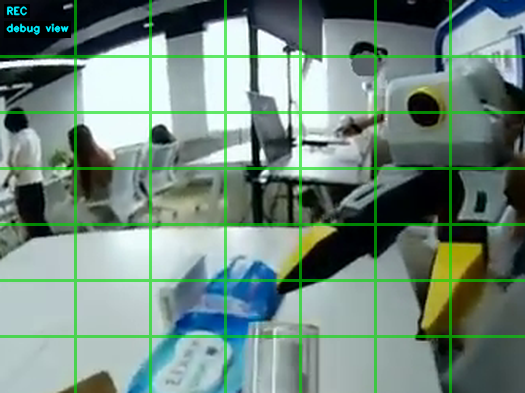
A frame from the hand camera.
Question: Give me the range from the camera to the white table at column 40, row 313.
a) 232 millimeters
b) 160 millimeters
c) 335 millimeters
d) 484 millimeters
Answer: d

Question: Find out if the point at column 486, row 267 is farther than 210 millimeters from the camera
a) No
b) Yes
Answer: a

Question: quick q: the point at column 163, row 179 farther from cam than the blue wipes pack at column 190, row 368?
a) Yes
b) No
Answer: a

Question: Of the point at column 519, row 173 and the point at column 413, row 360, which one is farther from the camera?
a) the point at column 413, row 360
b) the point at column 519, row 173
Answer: a

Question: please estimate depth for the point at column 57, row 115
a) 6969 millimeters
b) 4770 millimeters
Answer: b

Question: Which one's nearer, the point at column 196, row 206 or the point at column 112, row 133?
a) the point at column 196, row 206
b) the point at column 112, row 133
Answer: a

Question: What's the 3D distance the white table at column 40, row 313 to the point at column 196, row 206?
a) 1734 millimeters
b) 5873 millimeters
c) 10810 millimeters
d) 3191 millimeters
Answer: d

